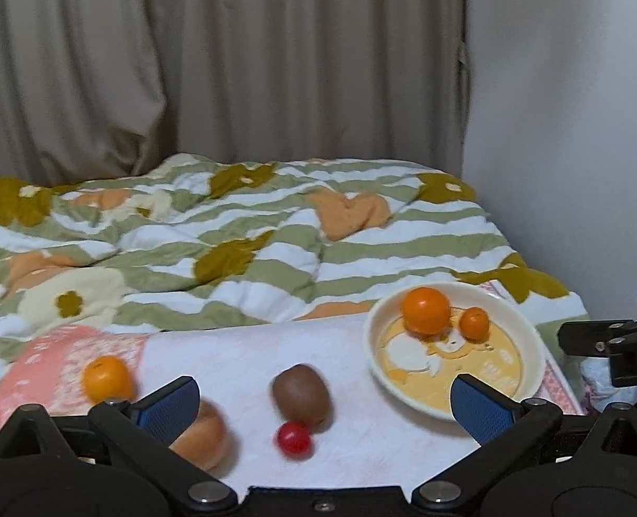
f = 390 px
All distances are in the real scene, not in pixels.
The vector from the spot at (144, 330) to the spot at (518, 502) has a length of 752 millimeters.
Between the spot at (572, 185) and the spot at (395, 453), the object deeper in the scene is the spot at (572, 185).
The z-distance from the camera to the spot at (379, 162) is 1393 millimeters.
Looking through the camera, the spot at (144, 330) is about 697 millimeters away.
Relative to the camera, the spot at (491, 475) sits at a depth of 62 millimeters.
The Euclidean distance from the spot at (379, 162) to the spot at (395, 453) measures 1207 millimeters.
The camera sees the spot at (518, 502) at a depth of 51 millimeters.
